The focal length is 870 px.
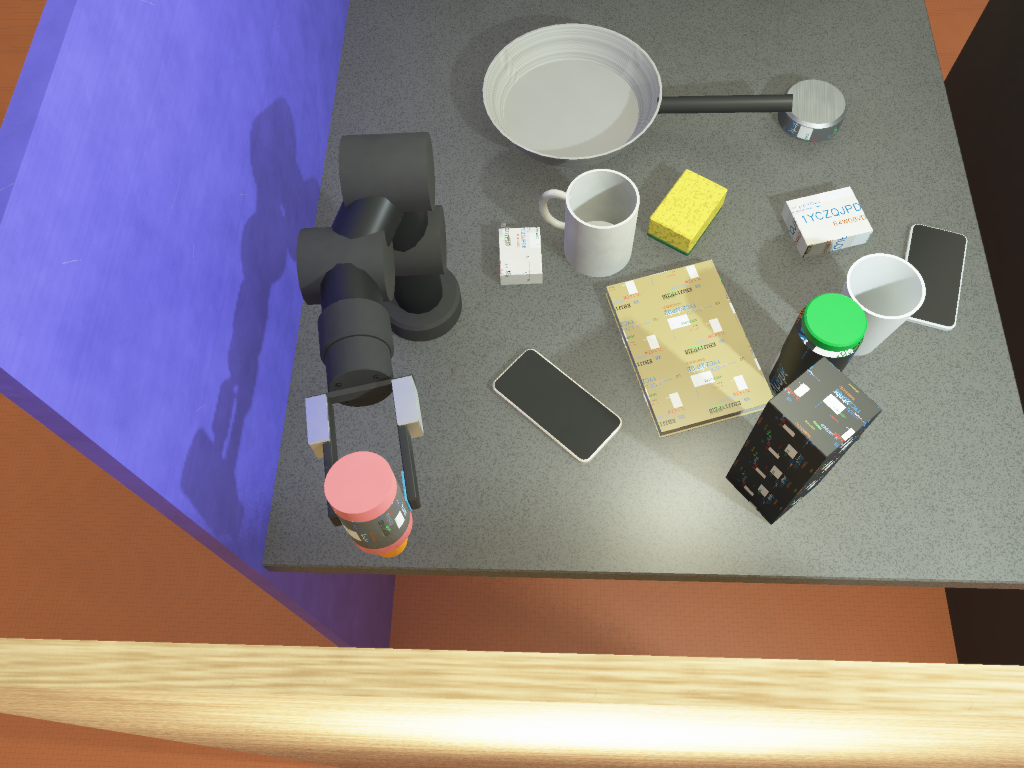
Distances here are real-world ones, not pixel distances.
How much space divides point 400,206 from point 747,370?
446 mm

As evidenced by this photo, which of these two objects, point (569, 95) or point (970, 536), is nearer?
point (970, 536)

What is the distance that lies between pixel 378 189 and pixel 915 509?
0.663 m

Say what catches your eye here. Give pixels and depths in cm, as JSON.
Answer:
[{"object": "box", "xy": [520, 256], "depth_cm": 108.3}, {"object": "bottle", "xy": [369, 503], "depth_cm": 64.8}]

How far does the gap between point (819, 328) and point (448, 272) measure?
17.12 inches

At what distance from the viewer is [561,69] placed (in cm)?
124.0

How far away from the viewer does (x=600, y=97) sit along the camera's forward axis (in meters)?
1.215

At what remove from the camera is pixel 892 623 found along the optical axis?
1719 mm

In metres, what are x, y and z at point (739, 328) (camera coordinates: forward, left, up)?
(1.036, -0.269, 0.066)

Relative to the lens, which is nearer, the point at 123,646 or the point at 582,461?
the point at 123,646

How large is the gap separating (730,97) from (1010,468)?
1.844 feet

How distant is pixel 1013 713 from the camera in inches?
14.28

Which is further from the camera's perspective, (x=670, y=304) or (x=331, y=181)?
(x=331, y=181)

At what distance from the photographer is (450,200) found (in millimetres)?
1153

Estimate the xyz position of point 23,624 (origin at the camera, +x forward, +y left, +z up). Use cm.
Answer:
(177.4, 99.1, -48.8)

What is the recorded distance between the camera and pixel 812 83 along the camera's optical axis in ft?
3.849

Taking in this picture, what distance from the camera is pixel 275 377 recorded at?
0.988 m

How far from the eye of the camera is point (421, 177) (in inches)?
31.99
